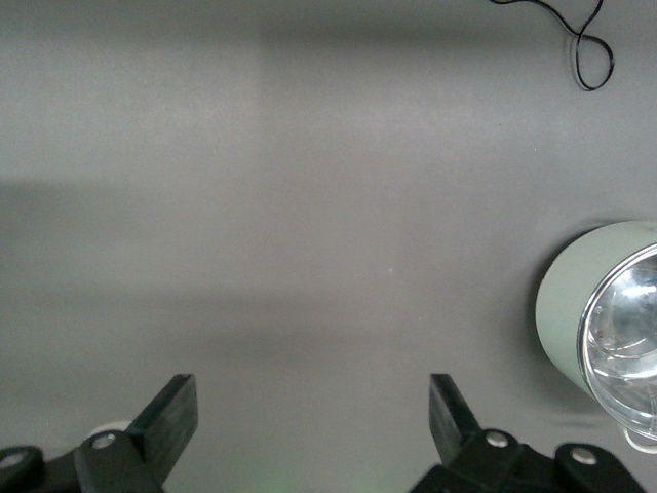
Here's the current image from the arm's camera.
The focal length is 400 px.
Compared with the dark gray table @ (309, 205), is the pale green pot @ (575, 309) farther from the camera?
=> No.
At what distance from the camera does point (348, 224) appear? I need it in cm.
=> Approx. 58.4 centimeters.
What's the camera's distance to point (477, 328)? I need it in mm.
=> Approx. 600 millimeters.
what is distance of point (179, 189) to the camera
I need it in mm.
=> Approx. 588 millimeters.
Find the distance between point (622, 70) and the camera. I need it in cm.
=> Approx. 53.0 centimeters.
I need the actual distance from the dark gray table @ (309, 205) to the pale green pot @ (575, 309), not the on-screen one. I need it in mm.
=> Approx. 370 millimeters.
